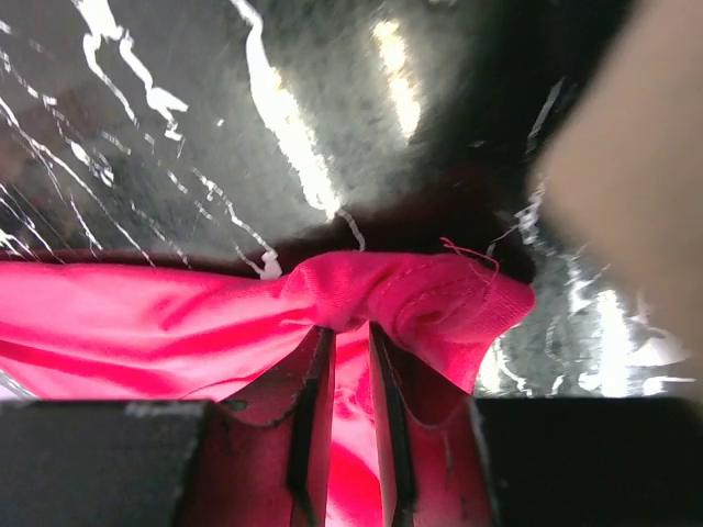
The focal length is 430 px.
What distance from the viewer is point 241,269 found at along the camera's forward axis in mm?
166

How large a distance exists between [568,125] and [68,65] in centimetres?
13.9

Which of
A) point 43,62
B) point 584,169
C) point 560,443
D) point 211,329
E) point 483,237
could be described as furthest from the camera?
point 211,329

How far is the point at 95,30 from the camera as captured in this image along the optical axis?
114 millimetres

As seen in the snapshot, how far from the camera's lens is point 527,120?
3.38 inches

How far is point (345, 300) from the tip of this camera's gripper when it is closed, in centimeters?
2.2

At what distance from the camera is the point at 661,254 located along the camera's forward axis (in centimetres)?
9.3

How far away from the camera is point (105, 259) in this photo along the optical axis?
0.683ft

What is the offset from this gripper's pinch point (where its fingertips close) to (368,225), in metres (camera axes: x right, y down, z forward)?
(0.005, -0.032, -0.026)

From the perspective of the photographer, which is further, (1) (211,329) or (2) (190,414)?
(1) (211,329)

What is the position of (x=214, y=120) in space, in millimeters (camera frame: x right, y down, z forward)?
(-39, -41, 119)

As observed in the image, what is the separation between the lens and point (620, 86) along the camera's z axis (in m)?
0.076

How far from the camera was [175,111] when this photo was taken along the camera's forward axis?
12.3 centimetres

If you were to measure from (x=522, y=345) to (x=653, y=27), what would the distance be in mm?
88

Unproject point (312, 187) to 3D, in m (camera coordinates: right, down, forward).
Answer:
(-0.012, -0.023, 0.121)

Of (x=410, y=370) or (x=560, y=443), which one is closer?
(x=560, y=443)

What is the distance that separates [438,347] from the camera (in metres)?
0.129

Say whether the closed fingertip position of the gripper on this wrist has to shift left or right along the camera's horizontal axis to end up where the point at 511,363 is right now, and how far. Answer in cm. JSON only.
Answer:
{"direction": "right", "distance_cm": 5.2}

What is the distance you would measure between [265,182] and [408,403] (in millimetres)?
79

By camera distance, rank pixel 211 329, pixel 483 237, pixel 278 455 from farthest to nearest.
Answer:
pixel 211 329 > pixel 483 237 > pixel 278 455

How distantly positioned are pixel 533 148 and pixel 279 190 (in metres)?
0.071

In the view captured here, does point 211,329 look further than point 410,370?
Yes

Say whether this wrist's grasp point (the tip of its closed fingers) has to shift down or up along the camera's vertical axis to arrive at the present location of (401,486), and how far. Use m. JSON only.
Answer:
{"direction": "down", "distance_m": 0.020}

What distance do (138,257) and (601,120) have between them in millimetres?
184

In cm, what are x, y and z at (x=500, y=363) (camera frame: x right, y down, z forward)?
(4.8, 3.2, 14.1)

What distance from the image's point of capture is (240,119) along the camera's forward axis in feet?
0.378
